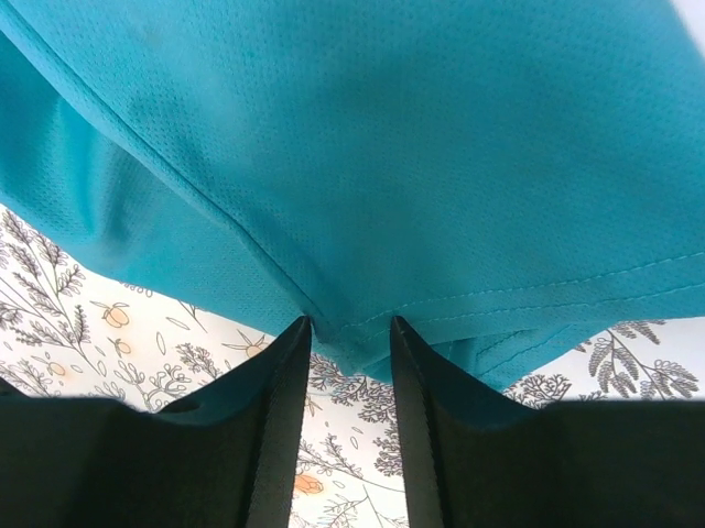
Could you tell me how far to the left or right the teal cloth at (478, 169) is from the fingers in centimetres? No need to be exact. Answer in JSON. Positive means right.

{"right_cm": 3}

